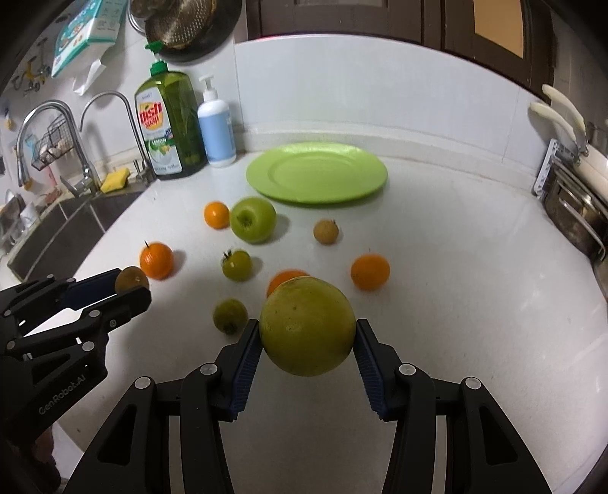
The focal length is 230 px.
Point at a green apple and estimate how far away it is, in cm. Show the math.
Pixel: (252, 219)
Endpoints: (251, 243), (255, 196)
Size in the image = √((255 − 251)² + (243 − 196)²) = 47 px
Real size ≈ 5.0 cm
Depth = focal length × real size / size in the image = 230 × 5.0 / 47 = 24.5 cm
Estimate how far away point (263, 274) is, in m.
0.226
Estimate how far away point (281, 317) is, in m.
0.101
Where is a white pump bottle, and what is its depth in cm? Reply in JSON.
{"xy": [216, 125], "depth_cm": 34.5}
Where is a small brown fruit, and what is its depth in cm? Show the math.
Pixel: (325, 231)
Endpoints: (312, 232), (339, 232)
Size in the image = 339 − 312 = 27 px
Real size ≈ 2.8 cm
Depth = focal length × real size / size in the image = 230 × 2.8 / 27 = 23.9 cm
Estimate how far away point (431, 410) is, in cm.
5.3
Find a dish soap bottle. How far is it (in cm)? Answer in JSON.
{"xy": [169, 125], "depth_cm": 31.2}
